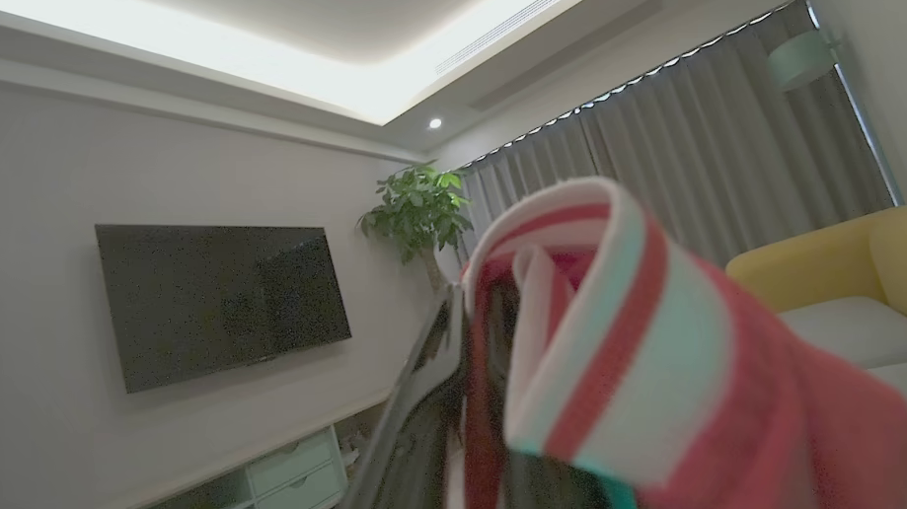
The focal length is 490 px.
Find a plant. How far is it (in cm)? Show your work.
Position in the image: (417, 218)
Opposite edges: (377, 233), (457, 193)
Apparent size = √((457 − 377)² + (233 − 193)²) = 89 px
Physical size ≈ 65.3 cm
Depth = focal length × physical size ÷ apparent size = 490 × 65.3 ÷ 89 = 359.5 cm
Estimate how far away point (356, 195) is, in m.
3.47
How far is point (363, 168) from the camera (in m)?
3.64
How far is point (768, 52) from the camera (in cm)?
304.6
